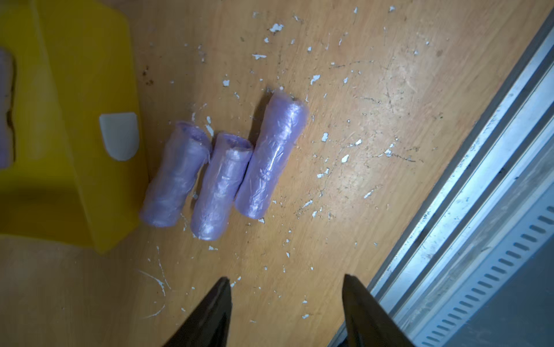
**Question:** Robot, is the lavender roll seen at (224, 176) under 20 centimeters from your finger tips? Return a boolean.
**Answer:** true

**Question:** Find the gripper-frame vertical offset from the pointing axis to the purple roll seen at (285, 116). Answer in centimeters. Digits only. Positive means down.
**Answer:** -6

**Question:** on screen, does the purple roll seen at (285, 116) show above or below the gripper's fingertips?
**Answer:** above

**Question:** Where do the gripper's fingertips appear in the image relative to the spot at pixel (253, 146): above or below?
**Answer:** below

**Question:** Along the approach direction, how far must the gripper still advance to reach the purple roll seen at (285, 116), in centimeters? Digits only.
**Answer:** 9

